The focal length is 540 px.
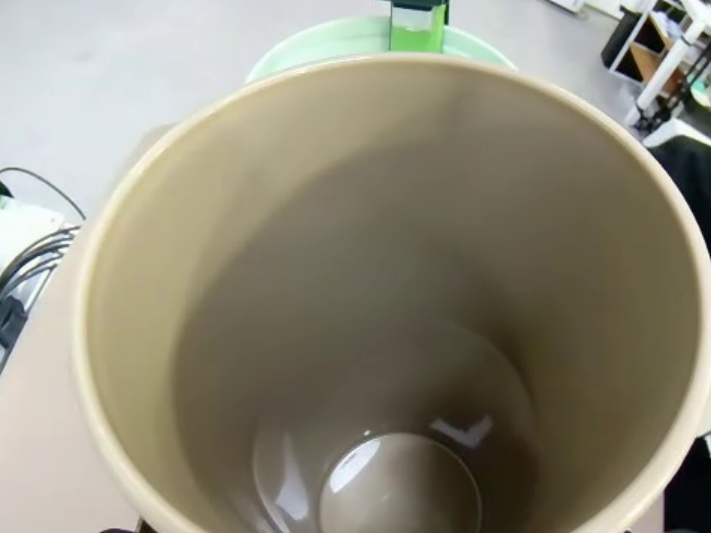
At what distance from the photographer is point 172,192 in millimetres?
96

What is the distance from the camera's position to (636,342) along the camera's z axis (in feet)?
0.292

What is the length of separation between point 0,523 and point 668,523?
0.581 metres

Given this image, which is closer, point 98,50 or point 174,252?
point 174,252

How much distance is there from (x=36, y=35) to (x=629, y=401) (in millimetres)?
2557

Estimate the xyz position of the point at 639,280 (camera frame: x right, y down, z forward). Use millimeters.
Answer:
(51, 2, 88)

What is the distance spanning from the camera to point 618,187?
8.9cm

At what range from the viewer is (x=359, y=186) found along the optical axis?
0.121 m

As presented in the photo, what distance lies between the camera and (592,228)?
9.9cm

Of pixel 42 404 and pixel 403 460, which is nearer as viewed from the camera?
pixel 403 460

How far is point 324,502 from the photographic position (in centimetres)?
16.2

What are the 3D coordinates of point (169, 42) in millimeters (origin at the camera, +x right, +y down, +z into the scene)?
(-764, -922, 2021)

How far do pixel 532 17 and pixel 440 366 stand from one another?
10.483ft

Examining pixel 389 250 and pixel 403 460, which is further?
pixel 403 460

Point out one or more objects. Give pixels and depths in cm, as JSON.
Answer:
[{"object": "cup", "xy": [401, 322], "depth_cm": 15.1}]

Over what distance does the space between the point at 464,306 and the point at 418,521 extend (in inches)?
2.91

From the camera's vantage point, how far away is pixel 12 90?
67.91 inches

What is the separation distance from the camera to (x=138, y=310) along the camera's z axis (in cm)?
9.3
